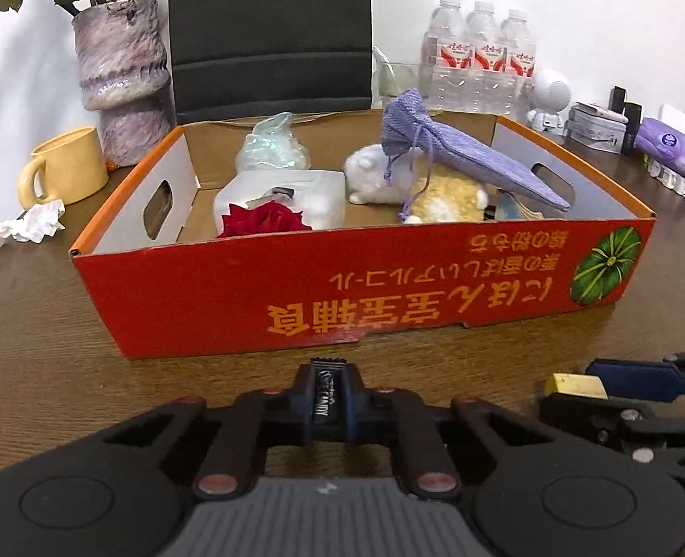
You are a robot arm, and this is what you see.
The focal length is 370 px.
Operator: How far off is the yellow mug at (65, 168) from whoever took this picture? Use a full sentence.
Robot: In this image, the depth of the yellow mug at (65, 168) is roughly 13.0 inches.
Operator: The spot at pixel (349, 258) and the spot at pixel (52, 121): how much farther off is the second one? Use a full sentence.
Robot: Taking the spot at pixel (349, 258) as the reference, the spot at pixel (52, 121) is farther away by 11.9 inches.
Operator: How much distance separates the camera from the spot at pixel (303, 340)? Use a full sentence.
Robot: From where the picture was taken, the spot at pixel (303, 340) is about 7.2 inches away.
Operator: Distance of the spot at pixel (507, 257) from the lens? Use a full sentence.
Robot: The camera sees the spot at pixel (507, 257) at a depth of 6.6 inches.
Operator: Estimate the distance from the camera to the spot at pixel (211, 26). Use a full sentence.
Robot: In this image, the depth of the spot at pixel (211, 26) is roughly 14.0 inches.
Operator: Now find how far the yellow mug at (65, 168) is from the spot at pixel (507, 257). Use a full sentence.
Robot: The 3D distance between the spot at pixel (507, 257) and the yellow mug at (65, 168) comes to 17.5 inches.
